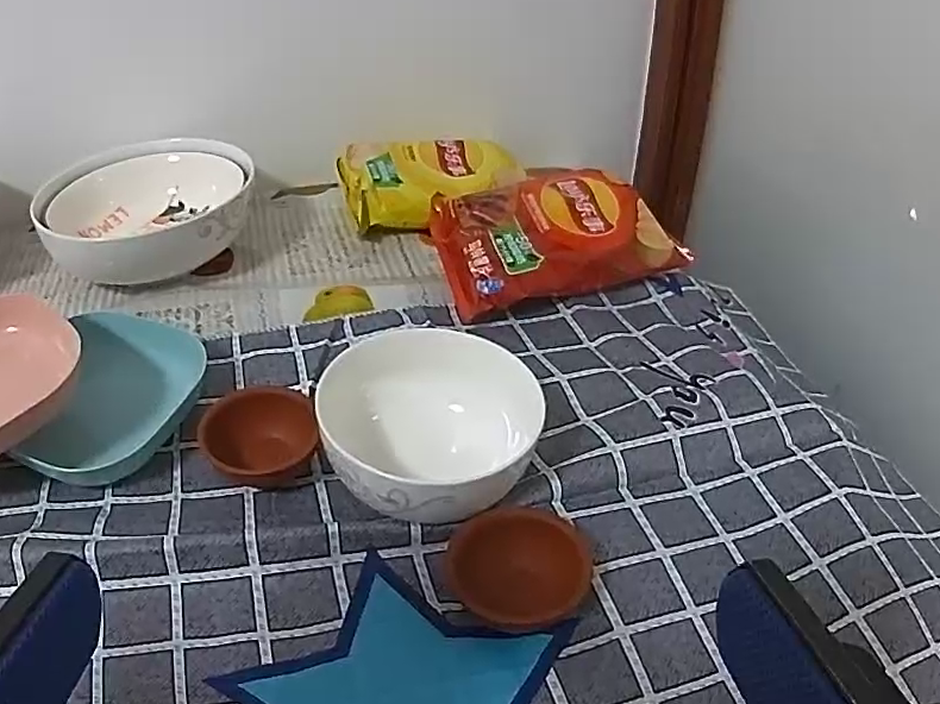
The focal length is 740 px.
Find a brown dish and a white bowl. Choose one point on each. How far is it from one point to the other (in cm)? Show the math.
Brown dish: at (259, 437), depth ≈ 42.8 cm
White bowl: at (428, 421), depth ≈ 42.8 cm
Difference across the image ≈ 10.1 cm
Depth difference = 42.8 - 42.8 = 0.0 cm
Straight-line distance = sqrt(difference across the image^2 + depth difference^2) = sqrt(10.1^2 + 0.0^2) = 10.1 cm
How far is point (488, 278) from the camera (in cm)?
52.0
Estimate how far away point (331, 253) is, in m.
0.613
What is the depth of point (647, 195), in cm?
78.9
